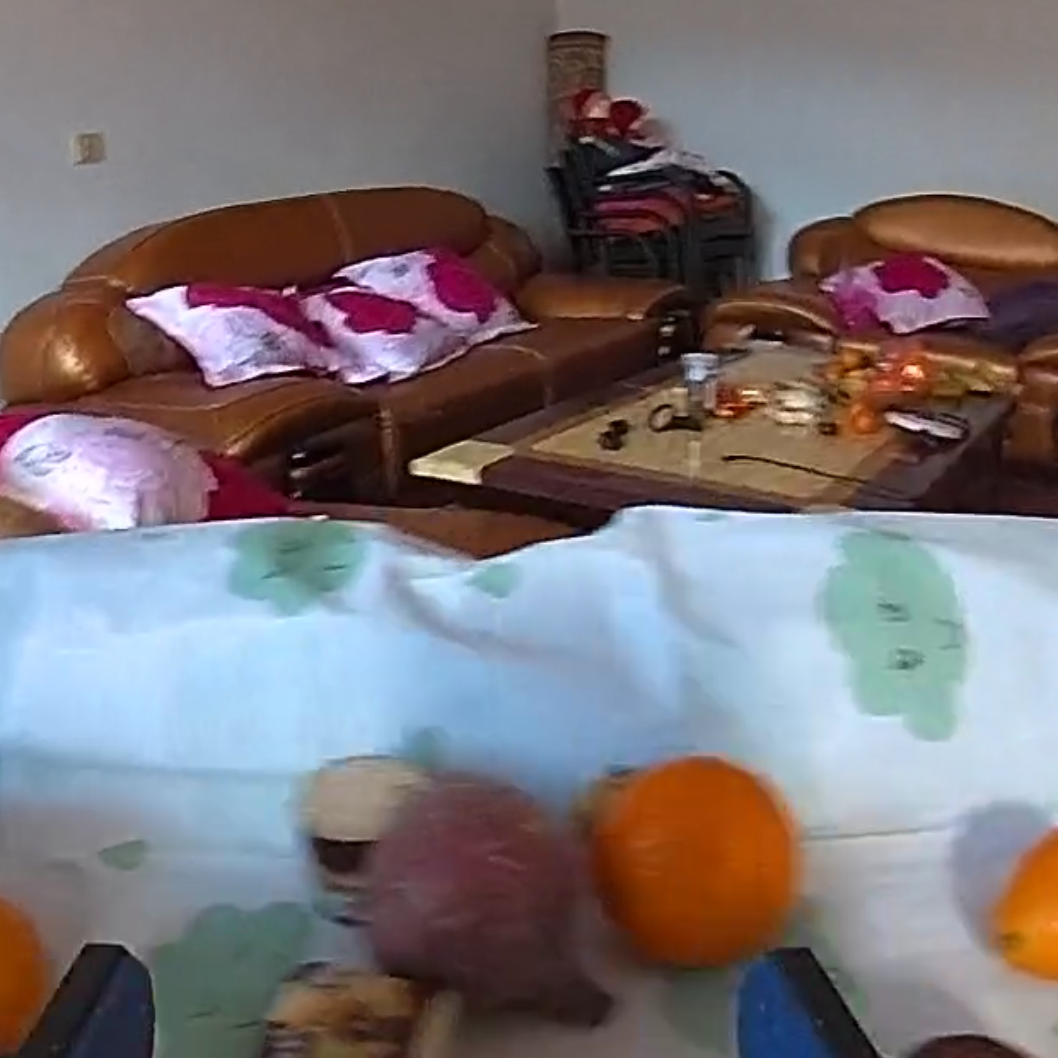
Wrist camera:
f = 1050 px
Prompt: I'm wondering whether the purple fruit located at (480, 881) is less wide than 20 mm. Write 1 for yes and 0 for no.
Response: 0

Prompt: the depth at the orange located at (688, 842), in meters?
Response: 0.219 m

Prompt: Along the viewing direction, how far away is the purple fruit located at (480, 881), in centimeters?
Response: 20.0 cm

